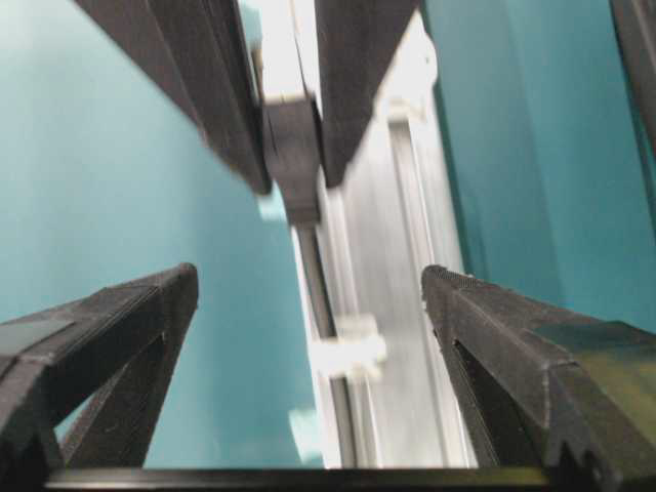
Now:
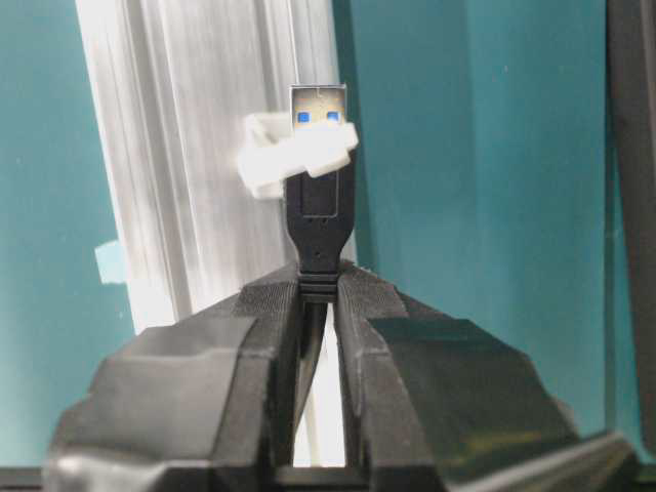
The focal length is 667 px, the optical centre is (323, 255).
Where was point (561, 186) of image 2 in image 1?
[602, 147]
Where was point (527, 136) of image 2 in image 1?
[569, 112]
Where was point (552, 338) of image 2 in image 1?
[619, 267]
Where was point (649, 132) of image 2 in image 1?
out of view
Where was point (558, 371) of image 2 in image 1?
[629, 296]
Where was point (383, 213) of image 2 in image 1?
[467, 169]
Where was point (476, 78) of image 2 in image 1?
[524, 75]
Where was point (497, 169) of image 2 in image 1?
[550, 136]
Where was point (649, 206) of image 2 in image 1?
out of view
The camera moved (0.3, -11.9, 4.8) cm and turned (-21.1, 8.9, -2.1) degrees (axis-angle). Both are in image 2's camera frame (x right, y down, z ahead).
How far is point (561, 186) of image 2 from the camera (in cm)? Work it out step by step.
Same point in image 1: (602, 147)
Lens distortion: small
With the camera's turn undone = (602, 147) rotated by (21.1, -8.9, 2.1) degrees = (523, -110)
Disparity in y = -110 - 186 = -296 px
Pixels from centre = -110 - 255 = -365 px
Depth = (focal length * move down - pixels from centre * move ahead) / disparity = (667 * (-11.9) - (-365) * 4.8) / (-296) = (-7937.3 - (-1752)) / (-296) = -6185.3 / (-296) = 20.9 cm
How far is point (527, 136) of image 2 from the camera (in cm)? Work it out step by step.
Same point in image 1: (569, 112)
Lens distortion: small
With the camera's turn undone = (569, 112) rotated by (21.1, -8.9, 2.1) degrees = (495, -157)
Disparity in y = -157 - 136 = -293 px
Pixels from centre = -157 - 255 = -412 px
Depth = (focal length * move down - pixels from centre * move ahead) / disparity = (667 * (-11.9) - (-412) * 4.8) / (-293) = (-7937.3 - (-1977.6)) / (-293) = -5959.7 / (-293) = 20.3 cm
